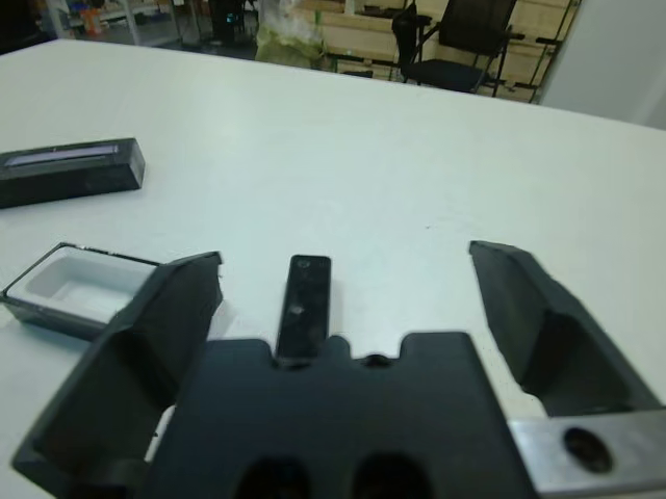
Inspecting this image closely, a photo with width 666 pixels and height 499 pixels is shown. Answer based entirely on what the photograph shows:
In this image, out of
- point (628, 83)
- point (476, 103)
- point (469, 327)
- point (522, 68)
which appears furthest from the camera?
point (522, 68)

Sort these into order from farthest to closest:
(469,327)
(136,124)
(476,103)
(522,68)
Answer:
(522,68), (476,103), (136,124), (469,327)

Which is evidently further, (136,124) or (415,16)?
(415,16)

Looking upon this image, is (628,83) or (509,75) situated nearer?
(628,83)

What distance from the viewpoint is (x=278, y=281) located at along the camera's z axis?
213 mm

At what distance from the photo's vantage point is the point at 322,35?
2103 mm

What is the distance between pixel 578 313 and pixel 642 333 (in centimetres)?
20.1

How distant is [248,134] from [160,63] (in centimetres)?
34.1

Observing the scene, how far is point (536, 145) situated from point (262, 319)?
422 millimetres

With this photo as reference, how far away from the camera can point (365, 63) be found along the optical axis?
7.224ft

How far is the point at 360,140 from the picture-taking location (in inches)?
14.94

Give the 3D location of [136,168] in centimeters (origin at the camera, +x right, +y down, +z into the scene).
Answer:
(-18.7, -8.8, 27.7)

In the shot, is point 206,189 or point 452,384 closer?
point 452,384

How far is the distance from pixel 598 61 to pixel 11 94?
2.65m

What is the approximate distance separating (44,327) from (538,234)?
1.189ft

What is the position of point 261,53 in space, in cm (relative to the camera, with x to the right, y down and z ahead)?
(-58.0, -151.0, 217.5)

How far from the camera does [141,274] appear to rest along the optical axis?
0.18 meters

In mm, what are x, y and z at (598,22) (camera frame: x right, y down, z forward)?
(1503, -1442, 1737)

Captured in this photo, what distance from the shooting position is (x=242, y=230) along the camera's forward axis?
0.812ft

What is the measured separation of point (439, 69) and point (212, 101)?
1.83 meters

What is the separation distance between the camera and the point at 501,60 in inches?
74.83

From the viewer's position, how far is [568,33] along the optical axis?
1955mm

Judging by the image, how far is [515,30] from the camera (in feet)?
6.87
